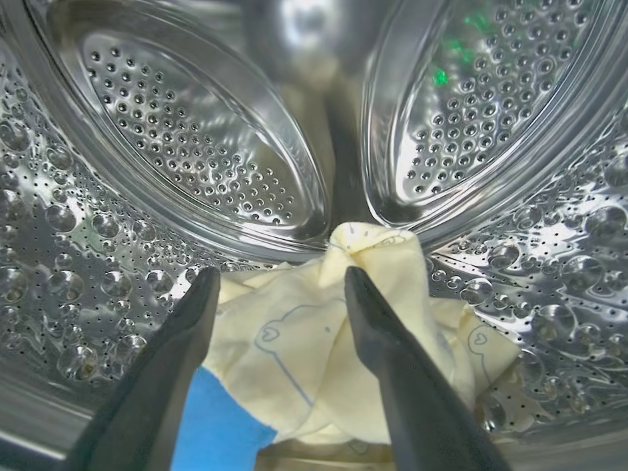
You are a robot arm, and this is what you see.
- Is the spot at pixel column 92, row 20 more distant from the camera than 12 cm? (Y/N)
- Y
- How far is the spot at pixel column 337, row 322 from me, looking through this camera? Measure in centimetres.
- 16.1 cm
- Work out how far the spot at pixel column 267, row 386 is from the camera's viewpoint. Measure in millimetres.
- 143 mm
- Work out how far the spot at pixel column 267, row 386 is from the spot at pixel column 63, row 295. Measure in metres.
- 0.187 m
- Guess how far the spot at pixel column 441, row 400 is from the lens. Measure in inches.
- 2.7 in
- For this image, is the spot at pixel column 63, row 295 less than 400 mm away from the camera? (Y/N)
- Y
